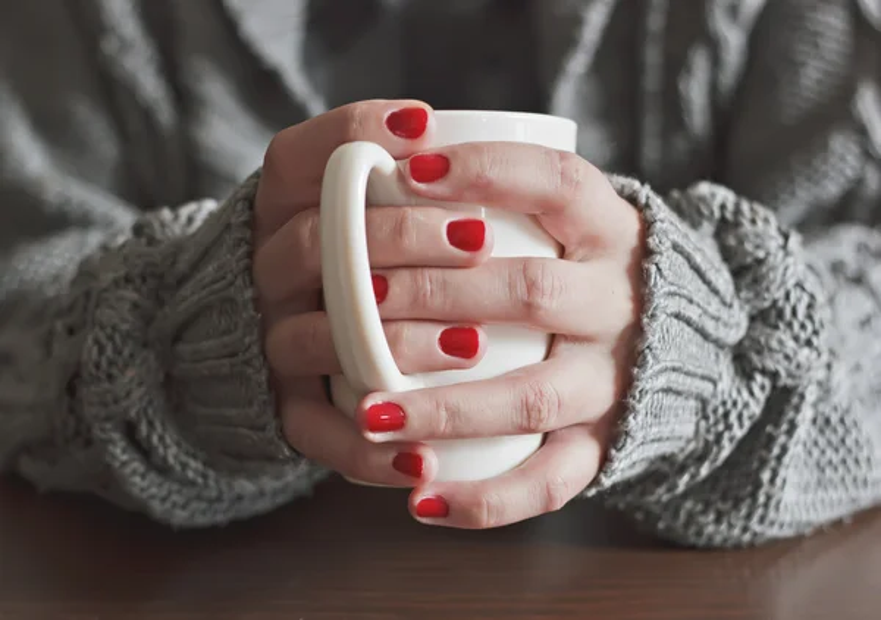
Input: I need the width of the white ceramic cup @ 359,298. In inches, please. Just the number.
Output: 2.5
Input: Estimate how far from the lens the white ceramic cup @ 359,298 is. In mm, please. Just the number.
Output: 361
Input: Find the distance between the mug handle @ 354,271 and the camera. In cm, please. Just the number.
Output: 36.0
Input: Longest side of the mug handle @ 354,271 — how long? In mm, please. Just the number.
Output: 65
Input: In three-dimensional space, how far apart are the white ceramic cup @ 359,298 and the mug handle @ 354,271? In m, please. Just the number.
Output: 0.007
